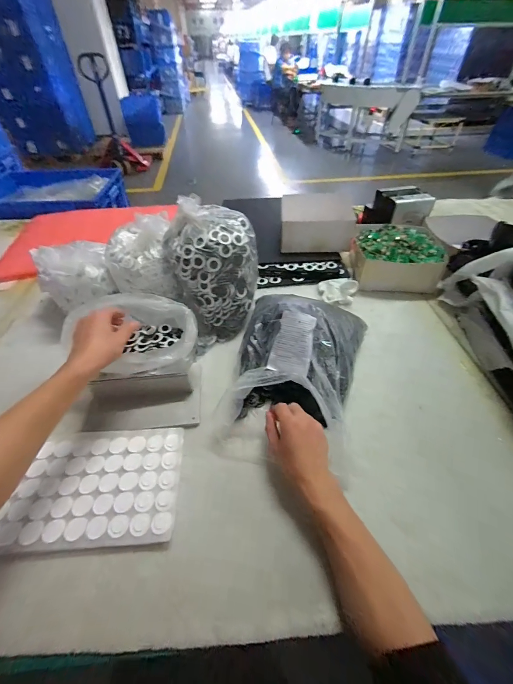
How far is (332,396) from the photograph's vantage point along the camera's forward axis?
474 mm

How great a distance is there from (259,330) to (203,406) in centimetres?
17.5

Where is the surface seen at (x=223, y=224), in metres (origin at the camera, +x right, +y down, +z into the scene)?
(-0.065, -0.233, 0.581)

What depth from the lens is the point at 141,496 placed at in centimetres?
42.3

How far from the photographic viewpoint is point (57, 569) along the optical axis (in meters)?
0.362

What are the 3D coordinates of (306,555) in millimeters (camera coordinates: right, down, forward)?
(66, 283, 389)

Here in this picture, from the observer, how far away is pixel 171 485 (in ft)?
1.420

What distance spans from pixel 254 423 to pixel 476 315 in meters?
0.552

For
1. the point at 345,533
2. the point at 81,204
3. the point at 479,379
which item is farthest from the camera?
the point at 81,204

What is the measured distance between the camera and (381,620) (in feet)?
1.024

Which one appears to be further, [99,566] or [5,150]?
[5,150]

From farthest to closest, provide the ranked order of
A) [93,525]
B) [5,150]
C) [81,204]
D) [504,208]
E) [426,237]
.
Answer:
[5,150], [81,204], [504,208], [426,237], [93,525]

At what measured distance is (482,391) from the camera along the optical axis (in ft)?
1.835

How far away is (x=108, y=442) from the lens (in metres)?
0.478

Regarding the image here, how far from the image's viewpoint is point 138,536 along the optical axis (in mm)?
387

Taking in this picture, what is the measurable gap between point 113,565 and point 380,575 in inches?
12.98

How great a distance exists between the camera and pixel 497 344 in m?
0.594

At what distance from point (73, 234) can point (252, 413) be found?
32.08 inches

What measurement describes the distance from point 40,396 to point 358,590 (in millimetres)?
428

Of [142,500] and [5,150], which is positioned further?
[5,150]

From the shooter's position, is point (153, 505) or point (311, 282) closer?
point (153, 505)

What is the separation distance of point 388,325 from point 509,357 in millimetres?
227

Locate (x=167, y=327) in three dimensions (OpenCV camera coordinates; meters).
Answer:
(-0.195, -0.031, 0.644)
